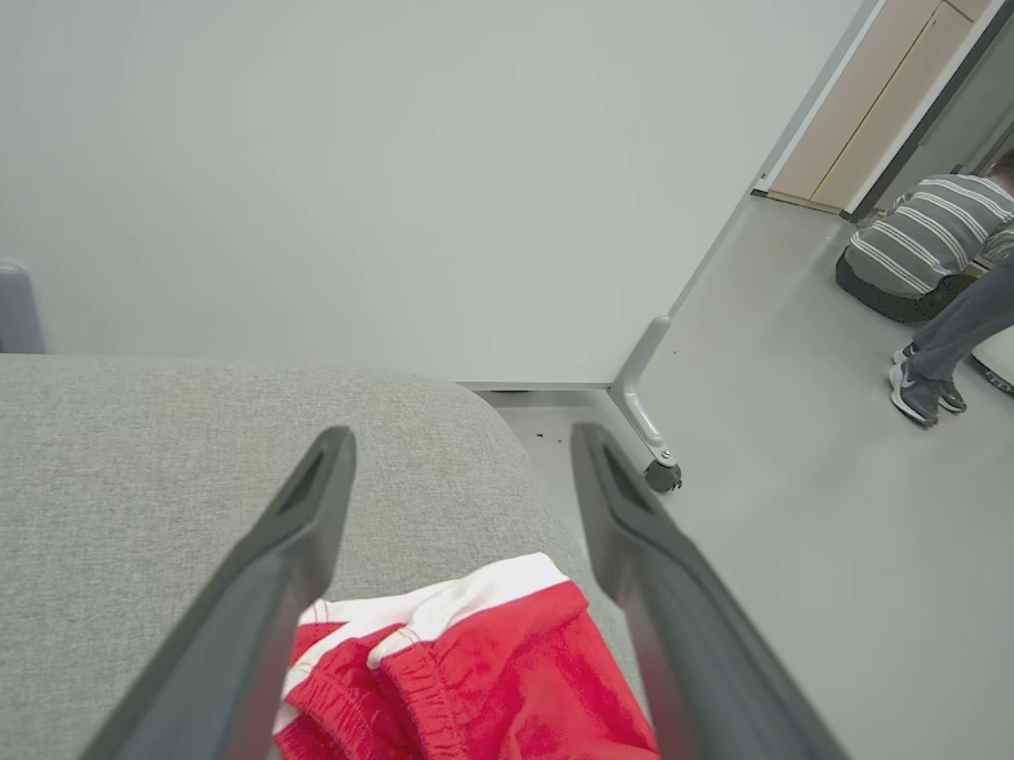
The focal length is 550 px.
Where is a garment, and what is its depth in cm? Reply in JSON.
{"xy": [959, 220], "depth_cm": 160.9}
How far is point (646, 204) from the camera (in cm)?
69.9
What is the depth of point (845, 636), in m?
0.86
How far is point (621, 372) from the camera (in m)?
0.93
